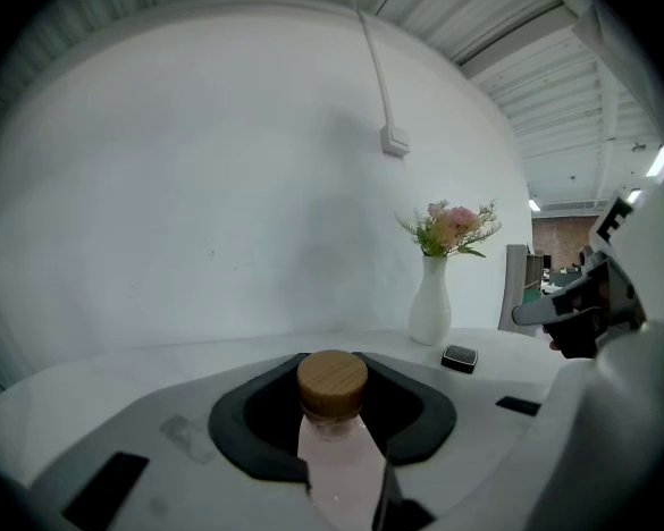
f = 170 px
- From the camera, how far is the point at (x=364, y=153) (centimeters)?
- 45.2 cm
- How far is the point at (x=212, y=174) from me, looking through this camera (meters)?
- 0.325 m
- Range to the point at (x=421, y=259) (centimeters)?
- 54.0 cm
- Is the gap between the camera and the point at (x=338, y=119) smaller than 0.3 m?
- no
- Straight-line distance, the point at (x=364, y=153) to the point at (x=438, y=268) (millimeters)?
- 378 mm
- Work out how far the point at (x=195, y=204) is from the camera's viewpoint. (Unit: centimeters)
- 31.8 cm
